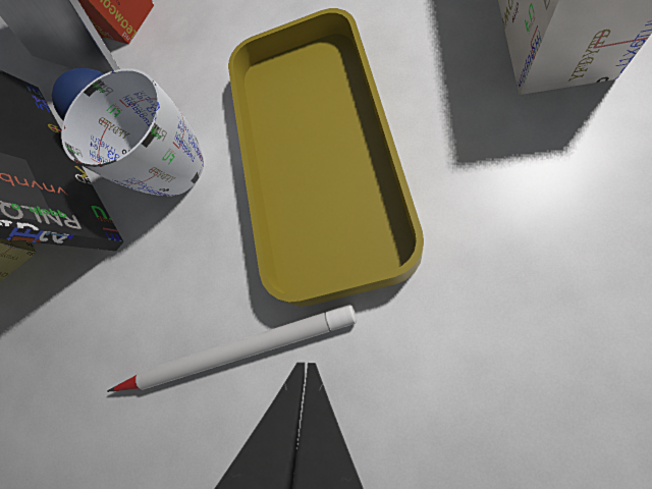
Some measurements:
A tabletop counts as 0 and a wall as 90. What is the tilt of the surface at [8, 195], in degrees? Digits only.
76
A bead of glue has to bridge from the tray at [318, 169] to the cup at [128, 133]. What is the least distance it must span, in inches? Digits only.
1.1
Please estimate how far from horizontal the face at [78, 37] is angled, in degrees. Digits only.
73
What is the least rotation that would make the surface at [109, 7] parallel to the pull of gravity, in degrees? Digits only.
0
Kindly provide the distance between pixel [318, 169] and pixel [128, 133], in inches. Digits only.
4.9
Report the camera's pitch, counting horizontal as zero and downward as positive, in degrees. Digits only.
69
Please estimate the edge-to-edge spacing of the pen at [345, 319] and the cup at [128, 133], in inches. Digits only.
3.8
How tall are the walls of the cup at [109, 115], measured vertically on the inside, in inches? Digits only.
2.0
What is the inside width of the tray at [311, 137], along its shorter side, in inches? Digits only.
3.0
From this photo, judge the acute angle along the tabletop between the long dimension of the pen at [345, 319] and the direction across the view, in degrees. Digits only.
16
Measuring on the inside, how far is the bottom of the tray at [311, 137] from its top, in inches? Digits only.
0.6
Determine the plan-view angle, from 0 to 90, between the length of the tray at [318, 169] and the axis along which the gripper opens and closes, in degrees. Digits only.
76
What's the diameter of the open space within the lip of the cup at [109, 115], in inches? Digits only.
2.2
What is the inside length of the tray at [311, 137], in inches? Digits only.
6.6
